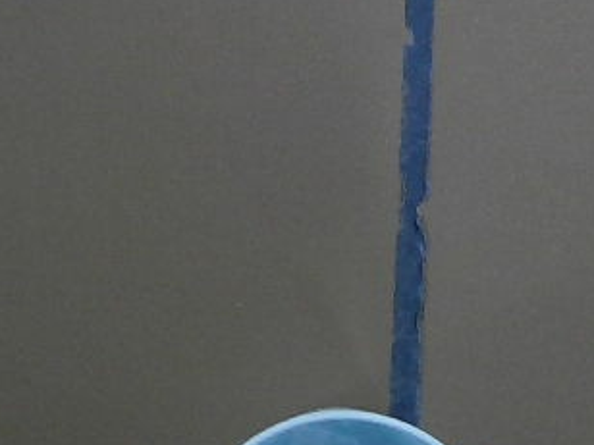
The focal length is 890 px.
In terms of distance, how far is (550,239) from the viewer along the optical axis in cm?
29.1

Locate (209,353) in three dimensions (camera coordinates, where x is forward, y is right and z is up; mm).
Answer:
(291, -28, -42)

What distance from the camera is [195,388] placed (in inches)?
11.41

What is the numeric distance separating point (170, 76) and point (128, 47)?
0.059 ft

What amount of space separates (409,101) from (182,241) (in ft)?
0.290

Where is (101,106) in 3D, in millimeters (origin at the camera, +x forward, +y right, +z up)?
(297, -66, 39)

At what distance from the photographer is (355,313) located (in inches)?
11.43

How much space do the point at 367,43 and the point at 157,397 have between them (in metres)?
0.135

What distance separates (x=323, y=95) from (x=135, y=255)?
81 millimetres

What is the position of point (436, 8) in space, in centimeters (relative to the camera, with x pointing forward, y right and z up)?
(29.7, 4.7, 7.2)

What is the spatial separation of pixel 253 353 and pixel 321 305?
0.027 meters

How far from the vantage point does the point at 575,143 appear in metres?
0.293

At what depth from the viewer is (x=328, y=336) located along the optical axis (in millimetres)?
290

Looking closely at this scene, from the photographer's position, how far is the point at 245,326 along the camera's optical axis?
11.45 inches

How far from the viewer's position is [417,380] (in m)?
0.289

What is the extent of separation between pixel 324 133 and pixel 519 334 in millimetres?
90

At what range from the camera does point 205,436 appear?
0.947ft

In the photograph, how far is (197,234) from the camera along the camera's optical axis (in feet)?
0.963
